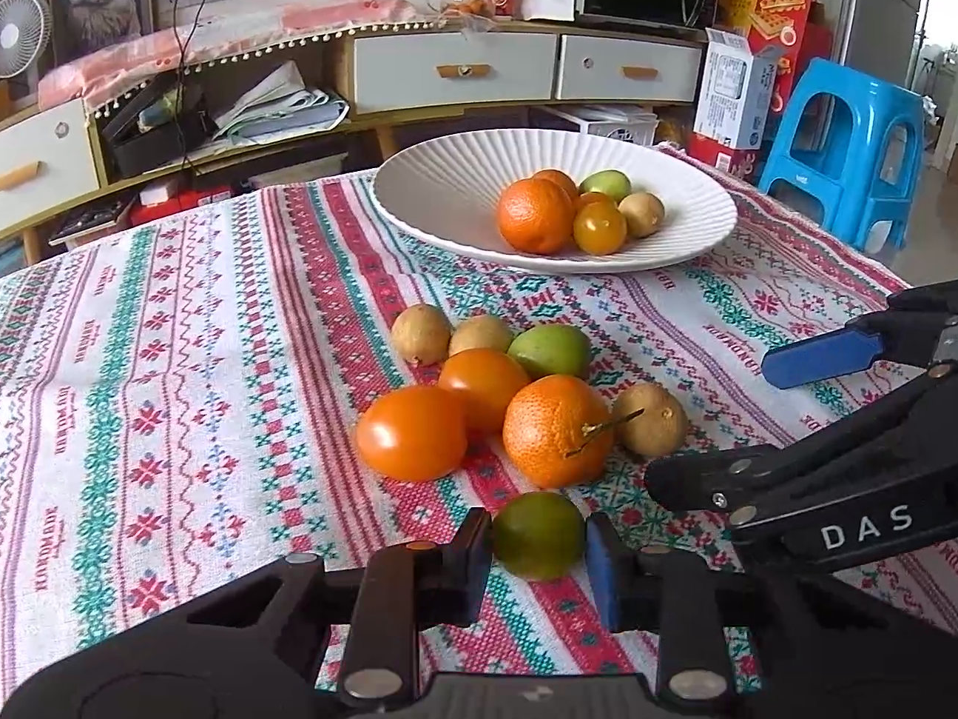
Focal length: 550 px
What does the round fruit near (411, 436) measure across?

0.039 m

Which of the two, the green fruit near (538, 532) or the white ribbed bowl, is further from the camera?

the white ribbed bowl

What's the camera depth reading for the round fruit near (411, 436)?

0.174 m

